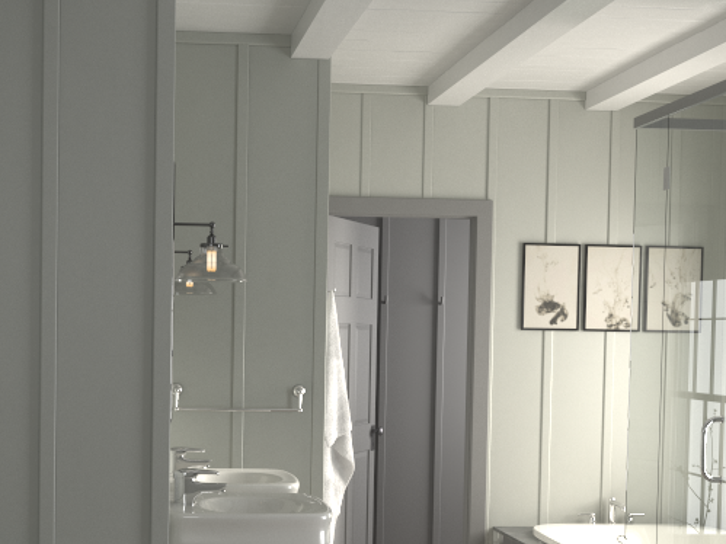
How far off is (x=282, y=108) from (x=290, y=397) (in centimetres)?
128

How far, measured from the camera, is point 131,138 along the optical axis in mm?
3867

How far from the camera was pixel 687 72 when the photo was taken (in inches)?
240

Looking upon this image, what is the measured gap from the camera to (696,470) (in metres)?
4.65

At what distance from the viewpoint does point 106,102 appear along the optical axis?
3.86 metres

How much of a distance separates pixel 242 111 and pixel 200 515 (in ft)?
7.36

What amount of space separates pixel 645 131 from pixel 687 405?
1.14 metres

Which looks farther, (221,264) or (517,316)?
(517,316)

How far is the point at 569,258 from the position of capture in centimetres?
701

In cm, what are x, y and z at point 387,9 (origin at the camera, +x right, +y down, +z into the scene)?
(9, -105, 532)

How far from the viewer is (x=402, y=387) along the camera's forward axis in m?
8.16

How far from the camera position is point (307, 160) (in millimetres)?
5751

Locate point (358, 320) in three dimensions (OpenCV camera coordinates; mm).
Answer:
(-26, 276, 7272)

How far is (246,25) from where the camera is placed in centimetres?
556

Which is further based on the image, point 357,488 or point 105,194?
point 357,488

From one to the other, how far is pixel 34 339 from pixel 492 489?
12.0 ft

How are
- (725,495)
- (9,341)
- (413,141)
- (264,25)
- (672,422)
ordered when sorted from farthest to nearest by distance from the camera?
1. (413,141)
2. (264,25)
3. (672,422)
4. (725,495)
5. (9,341)

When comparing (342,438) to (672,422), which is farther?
(342,438)

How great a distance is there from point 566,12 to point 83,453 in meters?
2.49

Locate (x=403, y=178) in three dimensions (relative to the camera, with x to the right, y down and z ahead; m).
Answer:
(0.21, -0.49, 6.88)

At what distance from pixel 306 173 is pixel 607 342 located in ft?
7.12

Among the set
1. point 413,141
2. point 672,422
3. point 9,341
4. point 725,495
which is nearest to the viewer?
point 9,341

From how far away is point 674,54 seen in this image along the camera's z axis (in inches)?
236
